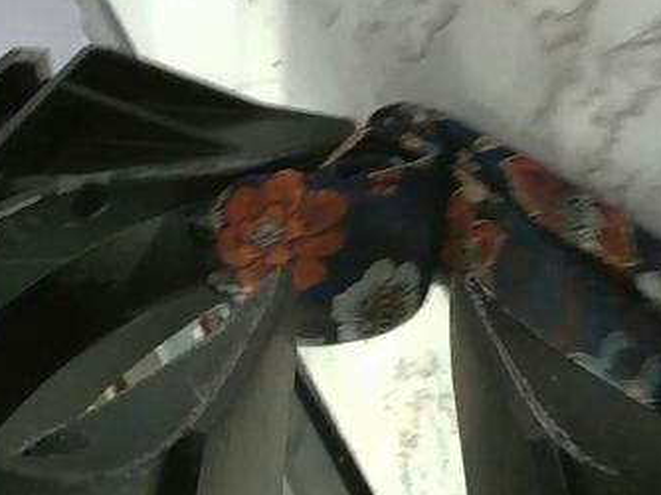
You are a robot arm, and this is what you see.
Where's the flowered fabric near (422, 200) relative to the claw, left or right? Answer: right
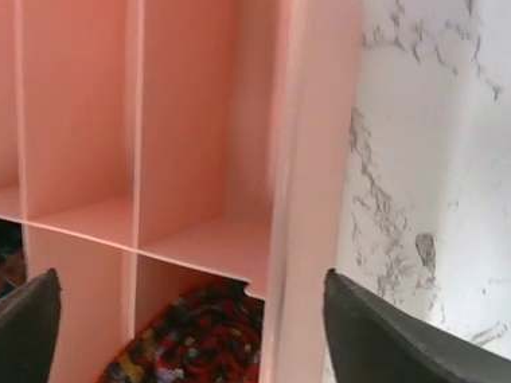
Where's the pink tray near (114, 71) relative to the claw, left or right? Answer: left
